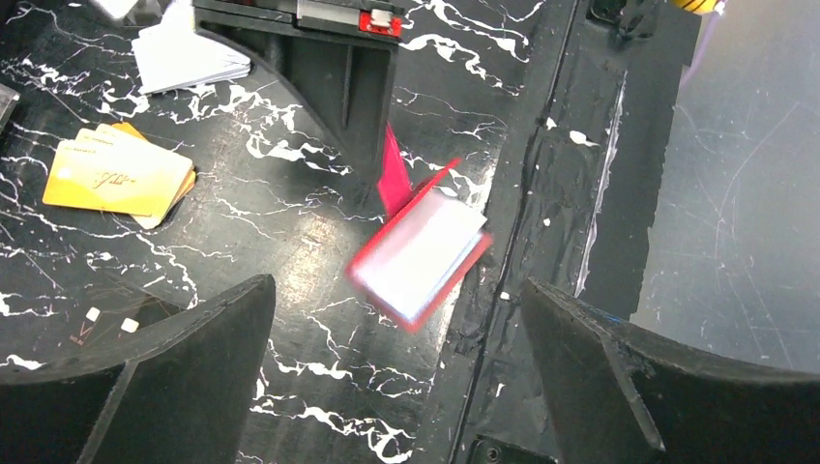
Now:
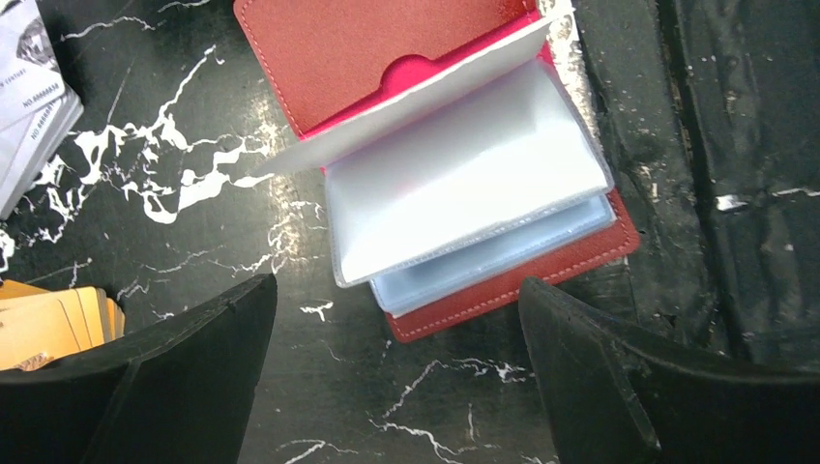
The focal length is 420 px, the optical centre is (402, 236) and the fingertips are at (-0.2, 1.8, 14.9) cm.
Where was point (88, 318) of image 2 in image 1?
[177, 174]
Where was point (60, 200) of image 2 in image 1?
[197, 106]
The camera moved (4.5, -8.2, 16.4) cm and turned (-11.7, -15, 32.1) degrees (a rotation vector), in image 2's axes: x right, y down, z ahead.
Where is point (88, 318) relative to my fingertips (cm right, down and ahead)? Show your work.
Same point in image 1: (177, 174)
Lens distortion: small
With the camera's turn undone = (177, 174) rotated by (11.7, 15, -32.1) degrees = (275, 191)
Parallax in x = 275 - 88 = 187 px
Pixels from centre = 275 - 402 = -127 px
Depth = (focal length * move right - pixels from centre * move ahead) / parallax = (420 * 4.5 - (-127) * 16.4) / 187 = (1890 - (-2082.8)) / 187 = 3972.8 / 187 = 21.2 cm
Right of the camera ≈ -16.1 cm
Down from the camera ≈ 4.2 cm
Offset = (right, down, depth) - fingertips = (-16.1, 4.2, 21.2) - (-0.2, 1.8, 14.9) = (-15.9, 2.4, 6.3) cm
Between the fingers? no
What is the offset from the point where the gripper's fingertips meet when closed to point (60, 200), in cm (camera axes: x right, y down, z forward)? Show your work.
Same point in image 1: (197, 106)
Lens distortion: small
With the camera's turn undone = (197, 106) rotated by (11.7, 15, -32.1) degrees = (251, 126)
Parallax in x = 251 - 60 = 191 px
Pixels from centre = 251 - 402 = -151 px
Depth = (focal length * move right - pixels from centre * move ahead) / parallax = (420 * 4.5 - (-151) * 16.4) / 191 = (1890 - (-2476.4)) / 191 = 4366.4 / 191 = 22.9 cm
Right of the camera ≈ -19.0 cm
Down from the camera ≈ -2.0 cm
Offset = (right, down, depth) - fingertips = (-19.0, -2.0, 22.9) - (-0.2, 1.8, 14.9) = (-18.8, -3.8, 8.0) cm
Between the fingers? no
